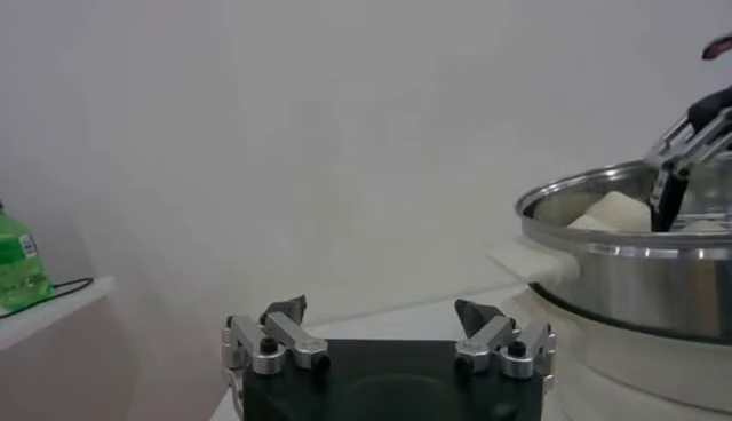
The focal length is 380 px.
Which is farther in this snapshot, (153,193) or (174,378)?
(174,378)

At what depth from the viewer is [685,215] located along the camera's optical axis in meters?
0.429

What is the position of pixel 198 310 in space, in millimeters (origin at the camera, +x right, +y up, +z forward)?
(-341, -193, 747)

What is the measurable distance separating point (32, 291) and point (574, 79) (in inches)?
35.60

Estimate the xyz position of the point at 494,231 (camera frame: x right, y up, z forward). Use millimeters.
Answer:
(225, -32, 675)

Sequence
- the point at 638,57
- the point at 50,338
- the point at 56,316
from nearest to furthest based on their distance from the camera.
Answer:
the point at 56,316, the point at 638,57, the point at 50,338

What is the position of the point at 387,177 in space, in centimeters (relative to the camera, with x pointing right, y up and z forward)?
(3.1, 6.3, 66.3)

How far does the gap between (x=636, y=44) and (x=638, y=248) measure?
0.501 metres

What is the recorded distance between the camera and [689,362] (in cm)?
25.4

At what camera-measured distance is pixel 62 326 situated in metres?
0.777

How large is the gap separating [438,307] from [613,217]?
1.143 feet

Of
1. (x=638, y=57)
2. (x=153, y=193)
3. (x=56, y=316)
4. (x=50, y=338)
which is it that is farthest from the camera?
(x=50, y=338)

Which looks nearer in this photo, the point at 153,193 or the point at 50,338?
the point at 153,193

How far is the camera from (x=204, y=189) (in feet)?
2.261

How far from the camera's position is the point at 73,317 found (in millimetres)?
768

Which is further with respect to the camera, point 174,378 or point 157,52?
point 174,378

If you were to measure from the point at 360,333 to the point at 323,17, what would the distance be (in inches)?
21.08

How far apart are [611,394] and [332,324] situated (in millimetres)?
502

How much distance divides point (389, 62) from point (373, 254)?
33.4cm

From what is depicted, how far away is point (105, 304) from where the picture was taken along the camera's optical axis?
29.93 inches

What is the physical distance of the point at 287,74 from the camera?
0.633 metres

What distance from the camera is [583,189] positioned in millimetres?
454

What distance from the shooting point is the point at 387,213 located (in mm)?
677
